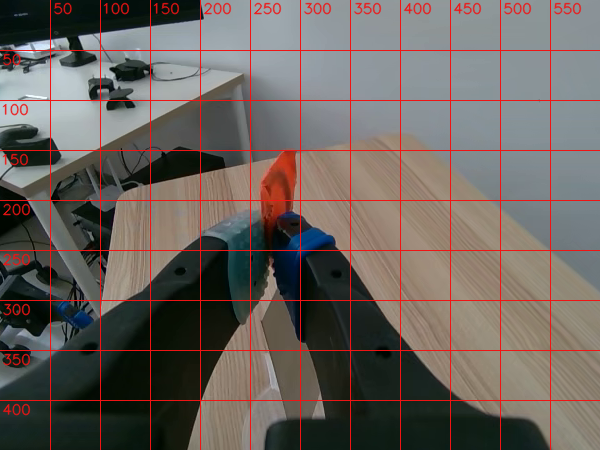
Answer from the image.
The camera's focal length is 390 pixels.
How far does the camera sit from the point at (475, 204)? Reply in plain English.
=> The camera is 632 mm from the point at (475, 204).
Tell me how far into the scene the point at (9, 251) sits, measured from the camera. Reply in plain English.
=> About 1840 mm.
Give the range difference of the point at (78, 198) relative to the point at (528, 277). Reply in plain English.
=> By about 1690 mm.
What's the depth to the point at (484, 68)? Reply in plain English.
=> Roughly 858 mm from the viewpoint.
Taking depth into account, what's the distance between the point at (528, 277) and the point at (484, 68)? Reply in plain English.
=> 562 mm
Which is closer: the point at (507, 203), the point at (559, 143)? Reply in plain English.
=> The point at (559, 143) sits closer.
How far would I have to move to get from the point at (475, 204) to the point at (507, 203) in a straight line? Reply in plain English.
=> My estimate is 454 mm.
